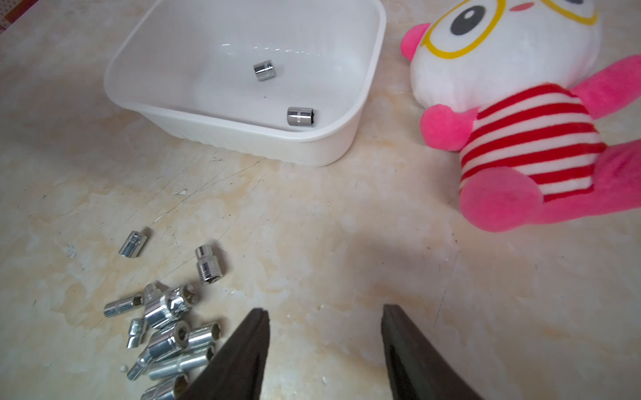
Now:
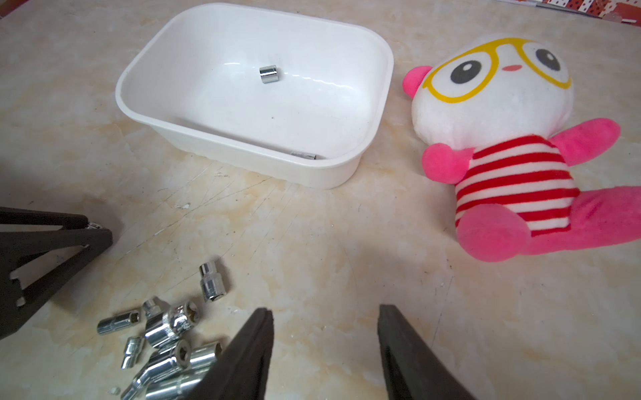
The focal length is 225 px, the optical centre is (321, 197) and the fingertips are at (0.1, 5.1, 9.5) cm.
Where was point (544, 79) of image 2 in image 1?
[561, 15]
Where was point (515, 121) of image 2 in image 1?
[526, 69]
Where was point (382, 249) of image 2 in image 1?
[381, 226]
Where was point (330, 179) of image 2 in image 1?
[323, 154]
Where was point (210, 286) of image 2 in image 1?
[205, 268]
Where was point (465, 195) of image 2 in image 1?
[469, 161]
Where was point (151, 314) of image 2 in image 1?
[151, 297]
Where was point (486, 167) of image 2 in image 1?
[492, 127]
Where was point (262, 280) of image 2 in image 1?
[258, 262]
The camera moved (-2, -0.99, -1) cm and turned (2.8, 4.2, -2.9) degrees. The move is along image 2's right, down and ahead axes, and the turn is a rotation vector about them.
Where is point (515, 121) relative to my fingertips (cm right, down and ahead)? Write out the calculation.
Match in image 1: (526, 69)
Lens distortion: small, but non-square pixels can throw off triangulation
Estimated depth ≈ 16.4 cm
Right of the camera ≈ 14.3 cm
Down from the camera ≈ -5.2 cm
From the fingertips = (right, down, depth) − fingertips = (14.3, -5.2, 16.4) − (0.1, 5.1, 9.5) = (14.2, -10.3, 6.9) cm
Would the fingertips close on that exact spot? no
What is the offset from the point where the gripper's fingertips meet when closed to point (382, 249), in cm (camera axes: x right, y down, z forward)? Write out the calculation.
Match in image 1: (381, 226)
Lens distortion: small
Without the rotation = (381, 226) rotated by (-2.8, -4.2, 2.9) degrees = (362, 239)
Disparity in x = 362 − 382 = -20 px
Pixels from centre = 362 − 321 = 41 px
Depth = (focal length × move right − pixels from centre × move ahead) ÷ disparity = (225 × (-2) − 41 × (-1)) ÷ (-20) = (-450 − (-41)) ÷ (-20) = -409 ÷ (-20) = 20.4 cm
Right of the camera ≈ 5.6 cm
Down from the camera ≈ 4.5 cm
From the fingertips = (right, down, depth) − fingertips = (5.6, 4.5, 20.4) − (0.1, 5.1, 9.5) = (5.5, -0.6, 10.9) cm
Would the fingertips close on that exact spot? no
